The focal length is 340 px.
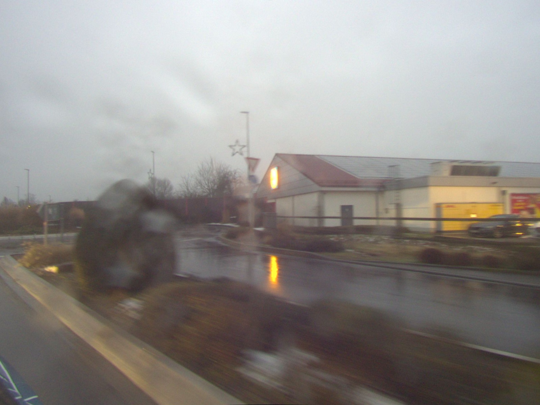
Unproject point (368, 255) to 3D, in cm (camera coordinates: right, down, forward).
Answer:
(309, 162, 1061)

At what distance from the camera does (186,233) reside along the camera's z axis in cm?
594

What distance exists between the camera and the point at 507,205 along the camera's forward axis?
25700 millimetres

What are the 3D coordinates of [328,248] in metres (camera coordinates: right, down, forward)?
(1.94, 1.48, 11.17)

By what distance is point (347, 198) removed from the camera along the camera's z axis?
28354 mm

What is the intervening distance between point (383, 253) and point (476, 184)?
18.3 m

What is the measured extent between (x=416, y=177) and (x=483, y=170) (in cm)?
636

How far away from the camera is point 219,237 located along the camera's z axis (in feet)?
55.7

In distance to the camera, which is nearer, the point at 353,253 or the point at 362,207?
the point at 353,253

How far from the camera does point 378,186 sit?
28784mm

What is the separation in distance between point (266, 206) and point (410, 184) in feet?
37.5

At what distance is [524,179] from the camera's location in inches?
1030

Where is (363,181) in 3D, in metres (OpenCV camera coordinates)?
(8.11, -1.77, 29.27)

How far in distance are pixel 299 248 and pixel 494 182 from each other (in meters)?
21.1

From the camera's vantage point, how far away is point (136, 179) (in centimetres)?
583

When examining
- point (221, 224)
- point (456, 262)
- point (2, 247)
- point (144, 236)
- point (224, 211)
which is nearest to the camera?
point (144, 236)

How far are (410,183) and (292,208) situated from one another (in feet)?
39.6

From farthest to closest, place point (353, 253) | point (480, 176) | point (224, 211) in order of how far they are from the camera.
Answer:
point (224, 211) > point (480, 176) > point (353, 253)

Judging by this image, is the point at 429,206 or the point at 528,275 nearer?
the point at 528,275

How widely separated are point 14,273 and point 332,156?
3698cm

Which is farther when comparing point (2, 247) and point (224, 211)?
point (224, 211)

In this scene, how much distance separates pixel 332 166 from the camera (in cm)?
3562

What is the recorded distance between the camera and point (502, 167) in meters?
26.9
